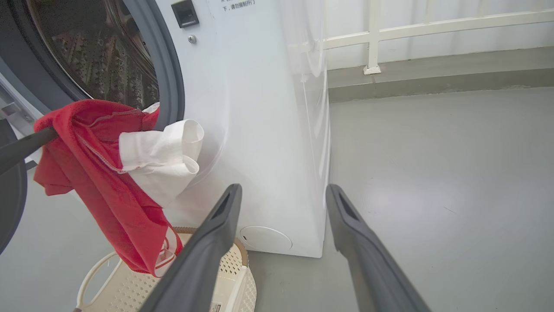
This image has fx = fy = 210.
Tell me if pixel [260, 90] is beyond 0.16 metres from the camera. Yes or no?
Yes.

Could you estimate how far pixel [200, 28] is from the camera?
Approx. 0.197 metres.

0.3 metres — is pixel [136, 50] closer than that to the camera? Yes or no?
No.

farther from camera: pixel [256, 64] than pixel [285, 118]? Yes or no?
No.

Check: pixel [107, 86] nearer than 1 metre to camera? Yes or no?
Yes.

